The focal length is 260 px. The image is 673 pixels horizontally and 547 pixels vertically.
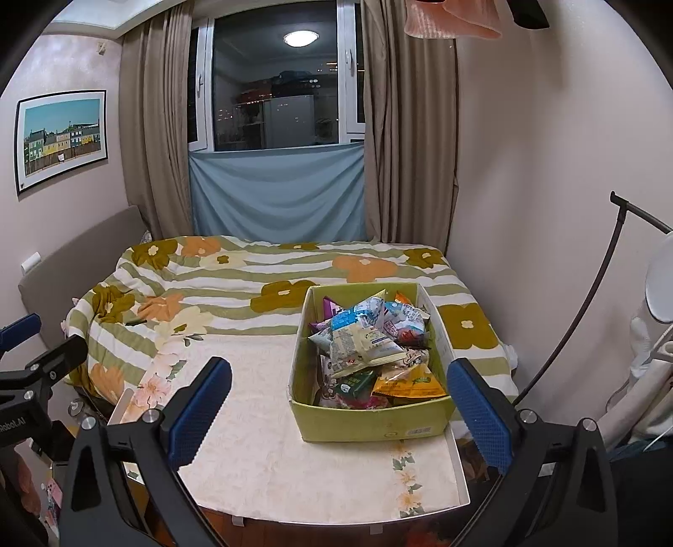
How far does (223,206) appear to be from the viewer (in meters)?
1.612

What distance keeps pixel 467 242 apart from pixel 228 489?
1452 mm

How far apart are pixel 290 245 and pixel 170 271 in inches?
27.97

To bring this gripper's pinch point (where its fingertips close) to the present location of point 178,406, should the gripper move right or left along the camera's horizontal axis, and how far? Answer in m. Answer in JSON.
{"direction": "left", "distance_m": 0.058}

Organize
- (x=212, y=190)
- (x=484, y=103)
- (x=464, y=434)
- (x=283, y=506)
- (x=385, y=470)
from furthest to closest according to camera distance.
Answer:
(x=212, y=190) > (x=484, y=103) > (x=464, y=434) > (x=385, y=470) > (x=283, y=506)

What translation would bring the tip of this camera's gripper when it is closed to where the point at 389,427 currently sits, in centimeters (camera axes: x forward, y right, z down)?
(20.2, 7.4, 16.6)

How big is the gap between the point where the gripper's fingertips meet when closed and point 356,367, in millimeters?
253

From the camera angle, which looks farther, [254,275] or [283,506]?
[254,275]

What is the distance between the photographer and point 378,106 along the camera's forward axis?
1129mm

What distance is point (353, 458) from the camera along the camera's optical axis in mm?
349

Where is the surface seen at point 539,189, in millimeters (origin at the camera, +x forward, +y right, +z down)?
(670, 729, -354)

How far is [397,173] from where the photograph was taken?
1.366 meters

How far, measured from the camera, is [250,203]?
63.82 inches

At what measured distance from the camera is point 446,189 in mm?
1379

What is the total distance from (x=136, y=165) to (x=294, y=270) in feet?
4.481

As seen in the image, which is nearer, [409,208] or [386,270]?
[386,270]

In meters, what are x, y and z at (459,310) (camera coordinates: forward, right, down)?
(0.928, 0.476, 0.090)

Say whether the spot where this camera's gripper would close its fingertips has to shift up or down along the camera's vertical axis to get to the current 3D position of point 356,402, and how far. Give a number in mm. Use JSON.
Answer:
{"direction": "down", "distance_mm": 132}

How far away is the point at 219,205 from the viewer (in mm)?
1604

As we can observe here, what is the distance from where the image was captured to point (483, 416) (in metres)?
0.076

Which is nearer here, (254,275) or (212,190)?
(254,275)

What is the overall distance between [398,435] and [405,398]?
2.87 inches

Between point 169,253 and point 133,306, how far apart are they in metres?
0.423

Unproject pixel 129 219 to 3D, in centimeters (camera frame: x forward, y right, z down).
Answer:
(126.6, -138.6, -45.5)

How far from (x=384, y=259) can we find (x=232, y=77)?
1560 mm

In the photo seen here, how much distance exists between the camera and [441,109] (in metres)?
1.147

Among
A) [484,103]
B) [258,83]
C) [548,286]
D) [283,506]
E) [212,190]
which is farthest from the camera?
[212,190]
